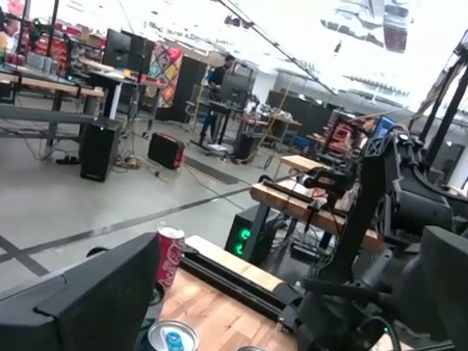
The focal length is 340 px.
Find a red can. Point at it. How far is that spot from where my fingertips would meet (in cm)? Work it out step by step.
Where the fingertips would meet: at (280, 248), depth ≈ 11.0 cm
Red can: at (170, 235), depth ≈ 68.0 cm
Forward = object depth - fingertip depth = 68.0 - 11.0 = 57.0 cm
Right of the fingertips ≈ -17.1 cm
Down from the fingertips ≈ 7.3 cm
Distance = √(forward² + right² + down²) = √(57.0² + (-17.1)² + 7.3²) = 60.0 cm
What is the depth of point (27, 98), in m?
3.750
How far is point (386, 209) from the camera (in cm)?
37.7
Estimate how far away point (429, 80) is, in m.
4.869
